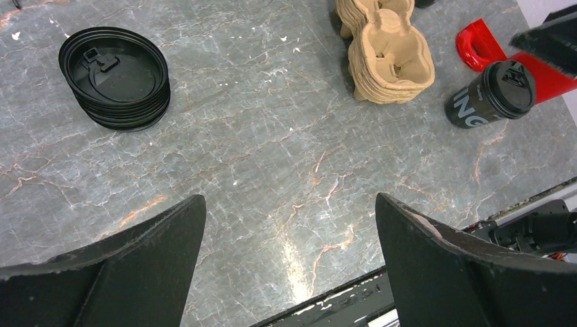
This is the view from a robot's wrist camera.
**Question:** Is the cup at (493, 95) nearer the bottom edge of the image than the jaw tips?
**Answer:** no

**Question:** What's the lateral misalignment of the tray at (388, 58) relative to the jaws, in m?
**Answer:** 0.146 metres to the right

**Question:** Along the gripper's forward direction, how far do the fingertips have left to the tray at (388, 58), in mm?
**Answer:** 320 millimetres

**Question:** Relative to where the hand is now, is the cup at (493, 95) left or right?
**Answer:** right

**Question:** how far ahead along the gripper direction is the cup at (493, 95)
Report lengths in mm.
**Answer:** 253 millimetres

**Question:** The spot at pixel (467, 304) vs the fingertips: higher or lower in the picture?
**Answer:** lower

